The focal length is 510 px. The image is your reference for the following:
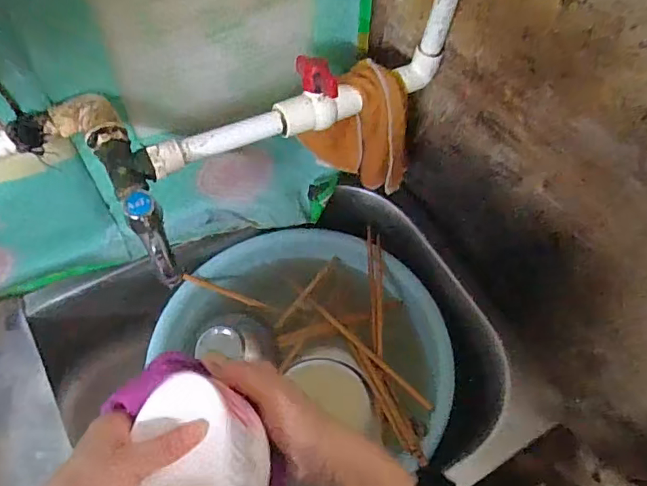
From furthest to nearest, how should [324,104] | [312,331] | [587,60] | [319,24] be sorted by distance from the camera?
[312,331]
[319,24]
[324,104]
[587,60]

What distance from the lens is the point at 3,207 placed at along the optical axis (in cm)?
47.6

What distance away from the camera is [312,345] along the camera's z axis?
2.085ft

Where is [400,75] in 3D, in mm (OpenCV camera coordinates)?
(77, -166, 504)

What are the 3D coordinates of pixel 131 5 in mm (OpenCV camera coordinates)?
(-142, -176, 376)

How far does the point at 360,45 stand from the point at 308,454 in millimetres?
399

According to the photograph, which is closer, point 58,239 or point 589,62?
point 589,62

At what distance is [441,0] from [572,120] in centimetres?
15.4

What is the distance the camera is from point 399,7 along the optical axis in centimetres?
51.8

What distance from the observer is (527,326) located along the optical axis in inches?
23.50

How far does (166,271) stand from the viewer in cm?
39.5

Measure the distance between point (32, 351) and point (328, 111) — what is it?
1.268ft

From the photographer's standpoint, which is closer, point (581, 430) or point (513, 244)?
point (513, 244)

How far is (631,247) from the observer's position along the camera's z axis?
17.93 inches

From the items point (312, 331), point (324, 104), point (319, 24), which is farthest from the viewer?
point (312, 331)

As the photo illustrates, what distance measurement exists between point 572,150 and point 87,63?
41.4 centimetres

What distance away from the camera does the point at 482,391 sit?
0.554 m

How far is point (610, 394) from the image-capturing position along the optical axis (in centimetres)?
59.1

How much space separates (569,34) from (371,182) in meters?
0.231

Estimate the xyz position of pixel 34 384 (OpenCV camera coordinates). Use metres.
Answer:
(-0.290, 0.142, 0.508)

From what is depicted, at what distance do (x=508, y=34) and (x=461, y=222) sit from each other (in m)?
0.245

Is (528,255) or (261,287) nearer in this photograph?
(528,255)

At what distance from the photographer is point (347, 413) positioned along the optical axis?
75.8 centimetres
